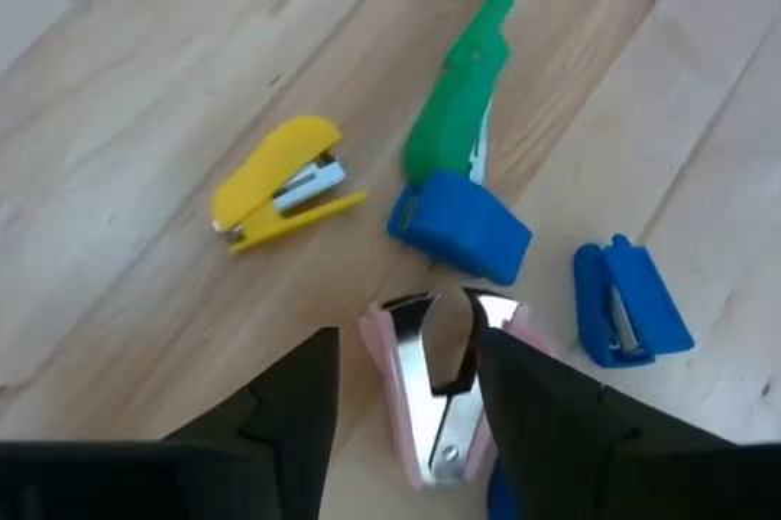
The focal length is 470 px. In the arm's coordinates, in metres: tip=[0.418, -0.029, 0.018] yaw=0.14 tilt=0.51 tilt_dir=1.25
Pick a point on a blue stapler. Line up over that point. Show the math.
Blue stapler: at (460, 230)
Going straight down, the gripper lands at: (396, 342)
Error right in the picture ≈ 0.014 m
Error up in the picture ≈ 0.029 m
Picture right, in the arm's axes = (cos(yaw), sin(yaw)) = (cos(0.14), sin(0.14)) = (0.990, 0.140)
Picture up, in the arm's axes = (-sin(yaw), cos(yaw)) = (-0.140, 0.990)
Move = error right · picture right + error up · picture up = 0.014 · (0.990, 0.140) + 0.029 · (-0.140, 0.990) = (0.010, 0.031) m
New position = tip + move = (0.418, -0.029) + (0.010, 0.031) = (0.428, 0.002) m
Distance to move = √(0.010² + 0.031²) = 0.033 m
Lined up before moving (within 0.02 m)? 0.033 ≥ 0.02, so no
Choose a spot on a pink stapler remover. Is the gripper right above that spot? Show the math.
Pink stapler remover: at (433, 395)
Going straight down, the gripper lands at: (396, 342)
Error right in the picture ≈ 0.011 m
Error up in the picture ≈ -0.015 m
Picture right, in the arm's axes = (cos(yaw), sin(yaw)) = (cos(0.14), sin(0.14)) = (0.990, 0.140)
Picture up, in the arm's axes = (-sin(yaw), cos(yaw)) = (-0.140, 0.990)
Move = error right · picture right + error up · picture up = 0.011 · (0.990, 0.140) + (-0.015) · (-0.140, 0.990) = (0.013, -0.013) m
New position = tip + move = (0.418, -0.029) + (0.013, -0.013) = (0.431, -0.042) m
Distance to move = √(0.013² + (-0.013)²) = 0.018 m
Lined up (within 0.02 m)? 0.018 < 0.02, so yes
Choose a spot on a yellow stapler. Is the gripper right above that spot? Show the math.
Yellow stapler: at (282, 179)
Going straight down, the gripper lands at: (396, 342)
Error right in the picture ≈ -0.031 m
Error up in the picture ≈ 0.041 m
Picture right, in the arm's axes = (cos(yaw), sin(yaw)) = (cos(0.14), sin(0.14)) = (0.990, 0.140)
Picture up, in the arm's axes = (-sin(yaw), cos(yaw)) = (-0.140, 0.990)
Move = error right · picture right + error up · picture up = -0.031 · (0.990, 0.140) + 0.041 · (-0.140, 0.990) = (-0.036, 0.036) m
New position = tip + move = (0.418, -0.029) + (-0.036, 0.036) = (0.382, 0.007) m
Distance to move = √((-0.036)² + 0.036²) = 0.051 m
Lined up (within 0.02 m)? 0.051 ≥ 0.02, so no
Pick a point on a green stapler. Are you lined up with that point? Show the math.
Green stapler: at (460, 94)
Going straight down, the gripper lands at: (396, 342)
Error right in the picture ≈ 0.019 m
Error up in the picture ≈ 0.070 m
Picture right, in the arm's axes = (cos(yaw), sin(yaw)) = (cos(0.14), sin(0.14)) = (0.990, 0.140)
Picture up, in the arm's axes = (-sin(yaw), cos(yaw)) = (-0.140, 0.990)
Move = error right · picture right + error up · picture up = 0.019 · (0.990, 0.140) + 0.070 · (-0.140, 0.990) = (0.009, 0.072) m
New position = tip + move = (0.418, -0.029) + (0.009, 0.072) = (0.427, 0.043) m
Distance to move = √(0.009² + 0.072²) = 0.073 m
Lined up (within 0.02 m)? 0.073 ≥ 0.02, so no
